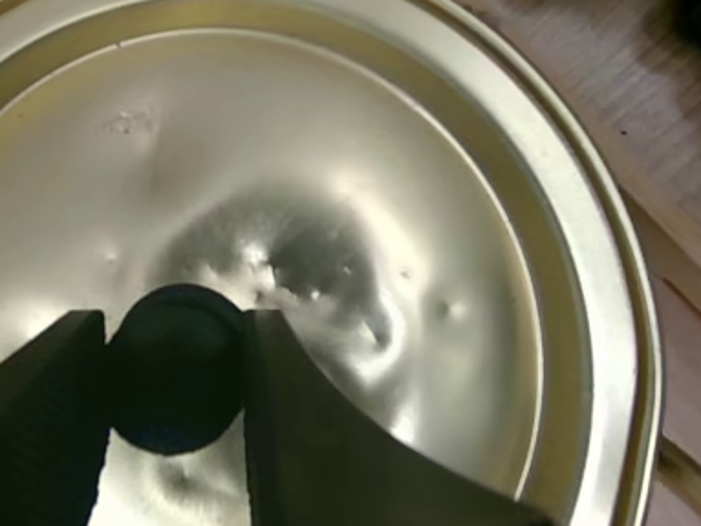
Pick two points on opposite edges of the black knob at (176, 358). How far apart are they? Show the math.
Real size ~ 2.9 cm
Opposite edges: (176, 286), (176, 455)
Size in pixels = 455 - 286 = 169 px
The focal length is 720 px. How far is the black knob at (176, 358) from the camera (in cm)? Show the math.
Distance = focal length * real size / size in pixels = 720 * 2.9 / 169 = 12.4 cm
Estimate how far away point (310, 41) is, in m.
0.152
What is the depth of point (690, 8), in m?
0.193
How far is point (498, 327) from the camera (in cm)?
14.1
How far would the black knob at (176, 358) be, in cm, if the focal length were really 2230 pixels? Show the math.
Distance = focal length * real size / size in pixels = 2230 * 2.9 / 169 = 38.3 cm
